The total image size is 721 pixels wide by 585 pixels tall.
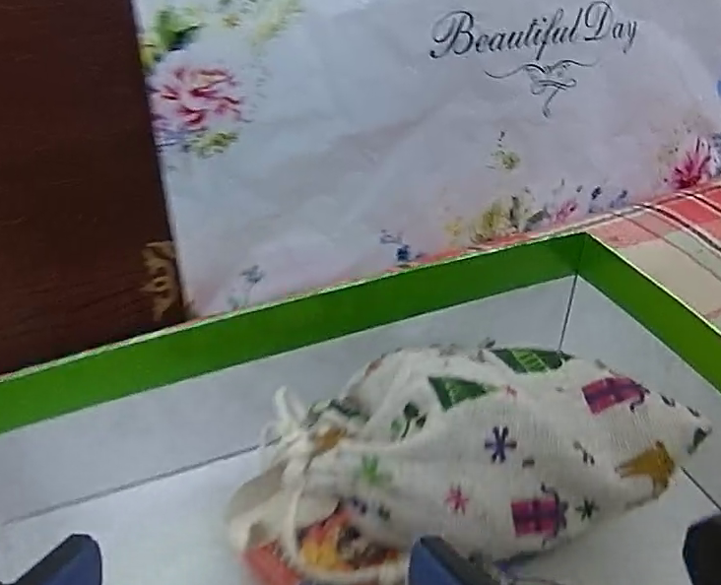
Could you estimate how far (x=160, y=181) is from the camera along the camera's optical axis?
0.345 metres

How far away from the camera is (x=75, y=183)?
1.066 ft

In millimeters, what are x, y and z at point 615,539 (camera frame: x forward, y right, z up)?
(262, 101, -91)

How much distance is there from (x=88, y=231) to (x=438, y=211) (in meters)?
0.206

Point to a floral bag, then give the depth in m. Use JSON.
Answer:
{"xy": [420, 70], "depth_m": 0.387}

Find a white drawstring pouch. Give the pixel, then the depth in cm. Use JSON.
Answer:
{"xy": [479, 449], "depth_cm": 22.1}

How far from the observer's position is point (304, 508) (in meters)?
0.225

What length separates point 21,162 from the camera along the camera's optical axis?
307 mm

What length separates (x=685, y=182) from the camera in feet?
1.809

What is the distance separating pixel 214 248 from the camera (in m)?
0.377

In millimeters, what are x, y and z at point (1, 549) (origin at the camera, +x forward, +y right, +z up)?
(222, -123, -88)

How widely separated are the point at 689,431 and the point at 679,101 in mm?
358

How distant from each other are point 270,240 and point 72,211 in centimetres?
10.8

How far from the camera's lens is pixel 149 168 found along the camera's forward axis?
13.35 inches

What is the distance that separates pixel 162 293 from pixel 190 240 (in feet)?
0.109

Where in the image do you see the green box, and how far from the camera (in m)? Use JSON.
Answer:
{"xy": [272, 326], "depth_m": 0.267}

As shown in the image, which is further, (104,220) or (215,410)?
(104,220)

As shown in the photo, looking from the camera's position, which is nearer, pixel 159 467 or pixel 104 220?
pixel 159 467

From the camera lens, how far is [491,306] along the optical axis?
0.320 metres

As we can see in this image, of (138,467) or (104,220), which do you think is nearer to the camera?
(138,467)
